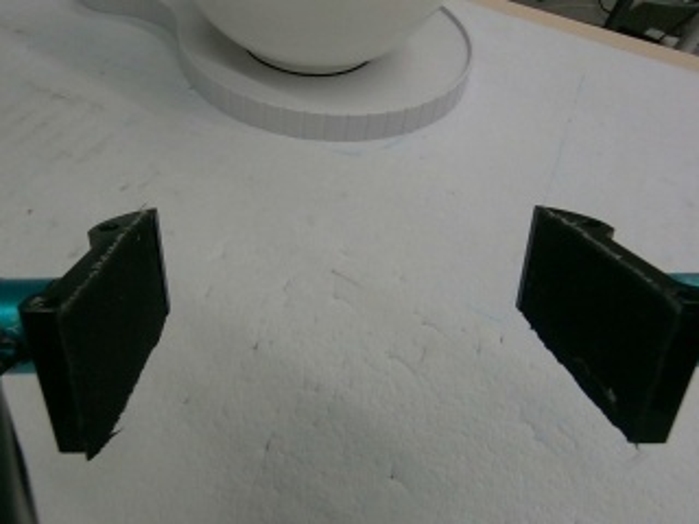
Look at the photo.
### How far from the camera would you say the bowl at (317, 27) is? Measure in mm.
approx. 197 mm

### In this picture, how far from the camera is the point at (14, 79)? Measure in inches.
approx. 9.1 in

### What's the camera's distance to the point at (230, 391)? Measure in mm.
approx. 147 mm

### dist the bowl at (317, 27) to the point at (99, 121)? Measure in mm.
approx. 113 mm

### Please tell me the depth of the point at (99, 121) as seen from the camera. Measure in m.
approx. 0.218 m

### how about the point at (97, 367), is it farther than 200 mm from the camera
no

